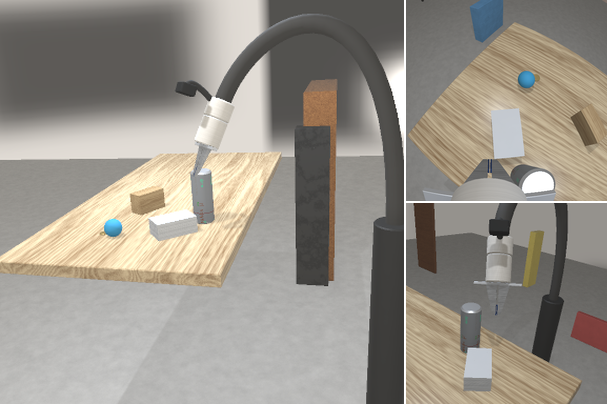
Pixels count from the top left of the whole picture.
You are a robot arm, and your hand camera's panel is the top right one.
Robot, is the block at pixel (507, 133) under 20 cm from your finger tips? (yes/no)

yes

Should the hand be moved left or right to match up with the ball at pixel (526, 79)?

right

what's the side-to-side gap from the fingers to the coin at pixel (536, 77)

right 5.0 in

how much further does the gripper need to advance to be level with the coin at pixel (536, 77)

8.4 in

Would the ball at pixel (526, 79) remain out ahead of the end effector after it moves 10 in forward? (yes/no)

no

